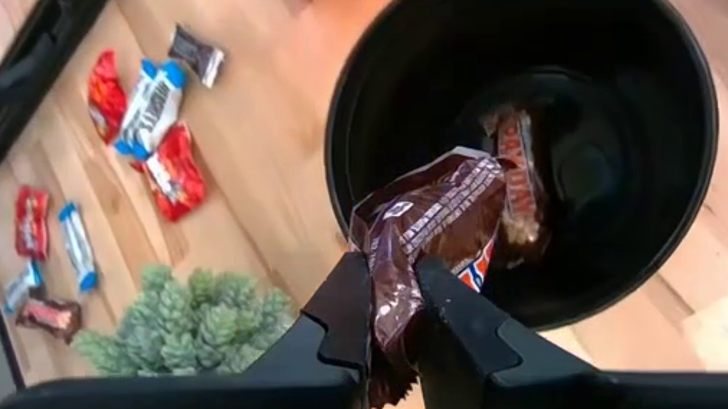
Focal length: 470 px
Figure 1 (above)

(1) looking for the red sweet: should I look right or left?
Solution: Left
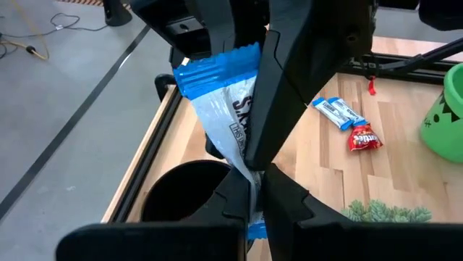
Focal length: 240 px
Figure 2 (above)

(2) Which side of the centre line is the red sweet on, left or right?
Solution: Right
